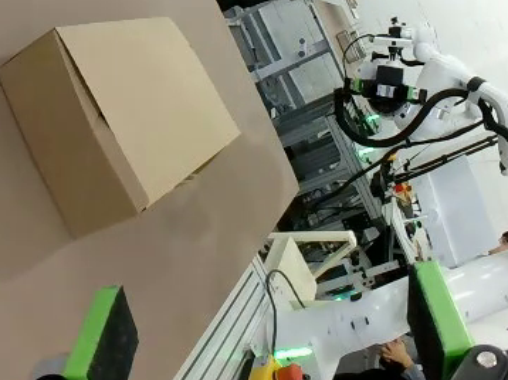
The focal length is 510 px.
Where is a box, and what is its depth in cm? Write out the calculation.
Location: (119, 109)
Endpoints: (76, 25), (161, 194)
Size in pixels = √((161 - 76)² + (194 - 25)²) = 189 px
Real size ≈ 17.4 cm
Depth = focal length × real size / size in pixels = 510 × 17.4 / 189 = 47.0 cm
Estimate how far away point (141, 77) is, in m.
0.518
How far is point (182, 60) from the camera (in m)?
0.616
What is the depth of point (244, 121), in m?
0.988
